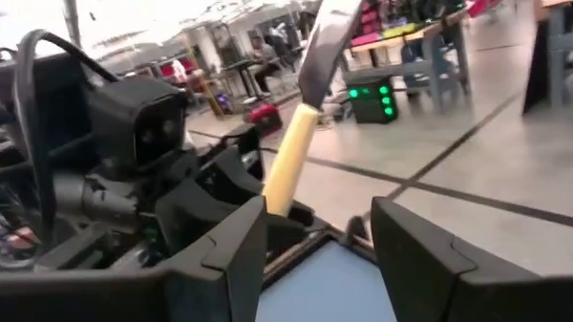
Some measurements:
Distance between the surface at [414, 146] and the surface at [389, 151] please
Give it in m. Number only.
0.23

From where this photo was taken, how far away is the surface at [389, 151], in m? Number only.
2.93

For the surface at [479, 123] and the surface at [482, 162], which is farther from the camera?
surface at [479, 123]

